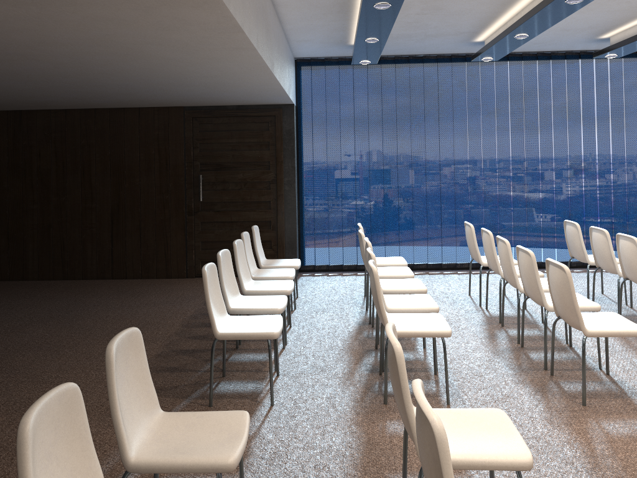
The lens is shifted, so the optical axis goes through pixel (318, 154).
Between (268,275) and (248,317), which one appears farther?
(268,275)

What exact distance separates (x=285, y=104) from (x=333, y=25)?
6.31ft

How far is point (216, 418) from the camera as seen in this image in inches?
96.8

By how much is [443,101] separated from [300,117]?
211cm

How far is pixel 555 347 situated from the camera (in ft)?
15.2

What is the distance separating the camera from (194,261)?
7.79m

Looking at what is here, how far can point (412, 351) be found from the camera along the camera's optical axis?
182 inches

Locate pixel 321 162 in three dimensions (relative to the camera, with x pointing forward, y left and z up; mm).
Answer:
(7987, -41, -108)

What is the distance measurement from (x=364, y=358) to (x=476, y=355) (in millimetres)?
922

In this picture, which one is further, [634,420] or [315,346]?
[315,346]

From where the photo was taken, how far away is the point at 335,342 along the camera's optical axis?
4.88 m

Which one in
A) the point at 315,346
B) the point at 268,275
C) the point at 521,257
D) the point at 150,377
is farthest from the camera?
the point at 268,275

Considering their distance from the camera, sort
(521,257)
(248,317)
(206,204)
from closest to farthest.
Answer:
(248,317), (521,257), (206,204)

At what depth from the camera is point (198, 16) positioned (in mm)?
3114

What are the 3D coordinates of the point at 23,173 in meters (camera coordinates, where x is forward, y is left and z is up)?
(7.87, 4.25, -0.28)

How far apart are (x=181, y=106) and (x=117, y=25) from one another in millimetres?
4578

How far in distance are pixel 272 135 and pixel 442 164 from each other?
249 centimetres

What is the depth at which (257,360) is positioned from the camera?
449cm

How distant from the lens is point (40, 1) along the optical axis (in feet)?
9.11

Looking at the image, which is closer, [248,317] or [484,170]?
[248,317]

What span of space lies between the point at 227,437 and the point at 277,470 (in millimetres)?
742

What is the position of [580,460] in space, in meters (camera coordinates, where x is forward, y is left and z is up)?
(2.90, -1.39, -1.63)

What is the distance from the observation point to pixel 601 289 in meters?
6.43
